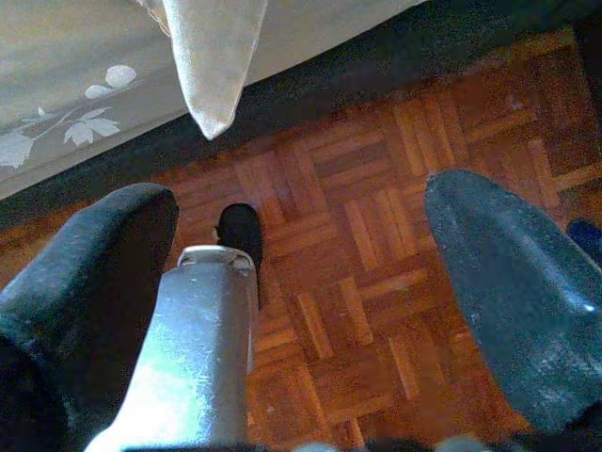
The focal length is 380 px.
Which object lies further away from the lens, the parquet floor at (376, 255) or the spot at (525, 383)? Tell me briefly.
The parquet floor at (376, 255) is the more distant one.

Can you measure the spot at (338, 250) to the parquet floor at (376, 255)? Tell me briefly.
Just about 68 millimetres.

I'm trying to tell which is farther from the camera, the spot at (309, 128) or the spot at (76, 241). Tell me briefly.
The spot at (309, 128) is the farther one.

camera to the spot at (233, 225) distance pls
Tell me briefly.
Estimated at 627 millimetres.

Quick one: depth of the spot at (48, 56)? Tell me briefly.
The spot at (48, 56) sits about 223 millimetres away.

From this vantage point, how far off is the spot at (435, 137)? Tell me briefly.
Around 641 millimetres.

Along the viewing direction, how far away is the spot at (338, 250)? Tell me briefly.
It's 660 millimetres away.

